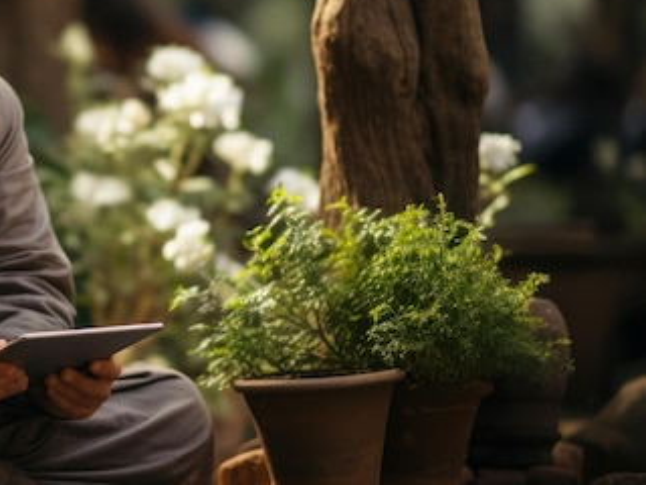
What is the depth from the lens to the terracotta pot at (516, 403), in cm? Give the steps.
Edge pixels: (547, 299), (506, 470)
Actual size across the line of sight ≈ 33.3 cm
Size in the image = sqrt((547 - 506)^2 + (470 - 299)^2) = 176 px
Focal length ≈ 3830 px
Depth = focal length * actual size / size in the image = 3830 * 33.3 / 176 = 724.7 cm
